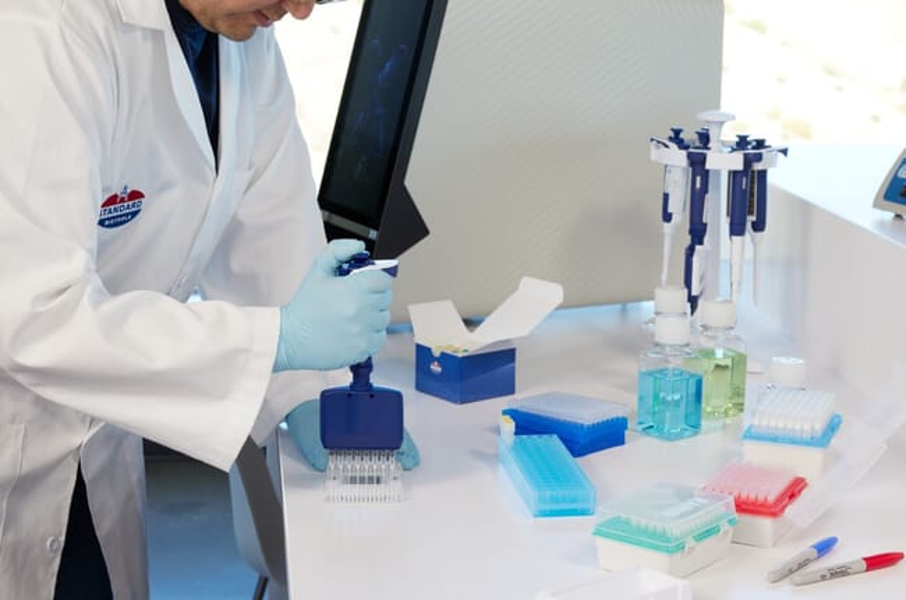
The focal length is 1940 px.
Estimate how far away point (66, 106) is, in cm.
203.2
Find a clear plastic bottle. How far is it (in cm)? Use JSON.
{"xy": [669, 383], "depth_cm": 226.9}
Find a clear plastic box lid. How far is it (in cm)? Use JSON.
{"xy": [665, 516], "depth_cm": 192.9}
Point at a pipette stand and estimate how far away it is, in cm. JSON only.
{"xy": [712, 208], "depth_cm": 250.5}
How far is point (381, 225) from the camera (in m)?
2.505
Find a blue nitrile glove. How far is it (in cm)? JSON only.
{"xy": [317, 451], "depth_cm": 220.1}
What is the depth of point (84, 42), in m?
2.080
